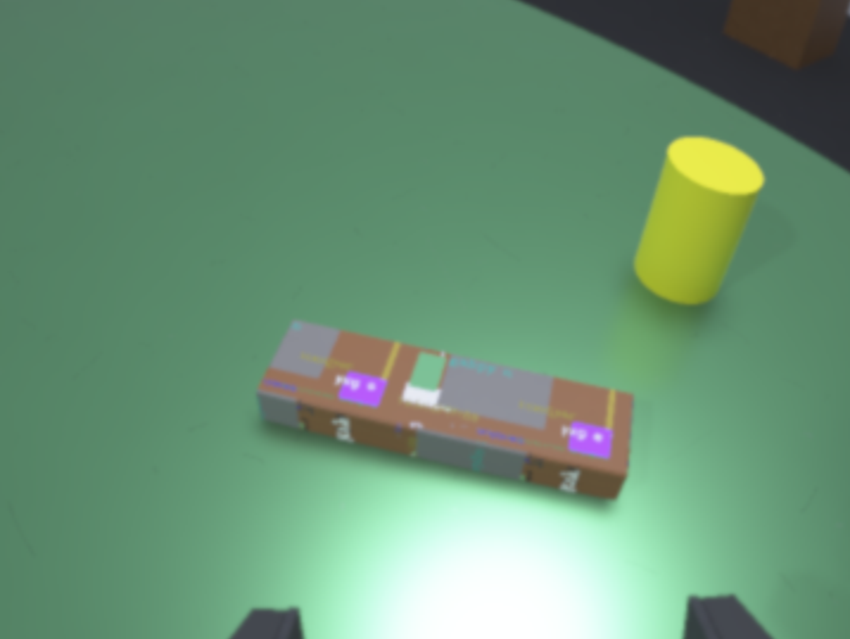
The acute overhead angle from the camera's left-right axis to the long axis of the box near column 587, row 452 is 14°.
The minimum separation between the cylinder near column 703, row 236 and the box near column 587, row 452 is 3.0 inches.
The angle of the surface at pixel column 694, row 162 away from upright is 89°.
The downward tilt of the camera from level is 45°.
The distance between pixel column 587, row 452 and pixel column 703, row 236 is 4.4 inches.
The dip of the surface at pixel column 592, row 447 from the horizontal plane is 0°.
